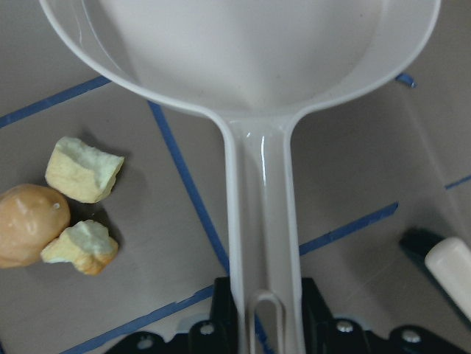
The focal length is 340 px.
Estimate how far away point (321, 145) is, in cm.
34.5
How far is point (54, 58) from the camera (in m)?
0.34
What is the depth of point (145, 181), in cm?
33.9
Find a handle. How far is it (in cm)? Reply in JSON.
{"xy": [263, 248], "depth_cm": 14.5}
